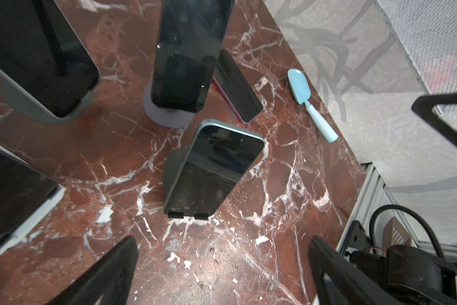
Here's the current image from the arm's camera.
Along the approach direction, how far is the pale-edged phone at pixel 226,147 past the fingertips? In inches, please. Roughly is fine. Estimated 4 in.
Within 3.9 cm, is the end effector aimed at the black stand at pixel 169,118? No
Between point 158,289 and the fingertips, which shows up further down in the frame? In the frame, point 158,289 appears further down.
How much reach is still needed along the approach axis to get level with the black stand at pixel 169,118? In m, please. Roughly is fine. That'd be 0.21 m.
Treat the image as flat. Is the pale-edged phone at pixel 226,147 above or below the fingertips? The pale-edged phone at pixel 226,147 appears above the fingertips in the image.
